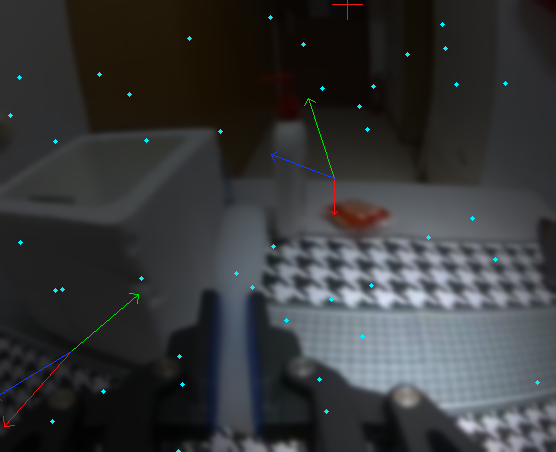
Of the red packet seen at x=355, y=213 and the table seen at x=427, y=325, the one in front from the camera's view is the table.
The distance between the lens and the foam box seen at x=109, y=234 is 7.4 inches.
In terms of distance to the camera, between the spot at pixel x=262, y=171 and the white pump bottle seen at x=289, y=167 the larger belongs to the spot at pixel x=262, y=171.
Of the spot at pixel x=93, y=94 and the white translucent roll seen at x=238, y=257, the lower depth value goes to the white translucent roll seen at x=238, y=257.
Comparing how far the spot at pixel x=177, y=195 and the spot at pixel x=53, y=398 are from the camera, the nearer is the spot at pixel x=53, y=398.
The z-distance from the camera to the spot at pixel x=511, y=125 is 43.7 inches.
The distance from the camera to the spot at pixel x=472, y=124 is 52.1 inches.
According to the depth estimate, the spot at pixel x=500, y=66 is 39.3 inches from the camera.
